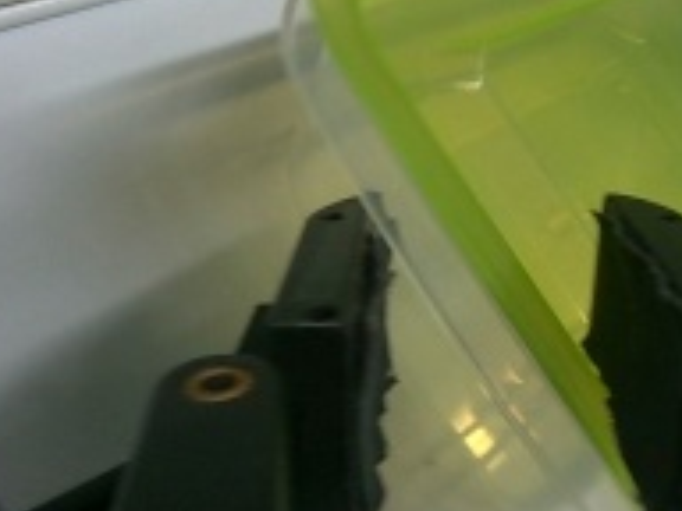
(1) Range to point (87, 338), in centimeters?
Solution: Roughly 12.7 centimeters.
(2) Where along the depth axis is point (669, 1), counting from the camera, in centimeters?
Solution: Roughly 17.7 centimeters.
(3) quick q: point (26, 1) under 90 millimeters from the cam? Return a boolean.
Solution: False
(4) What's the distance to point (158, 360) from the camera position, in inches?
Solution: Roughly 5.1 inches.
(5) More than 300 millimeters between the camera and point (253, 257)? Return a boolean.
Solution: False
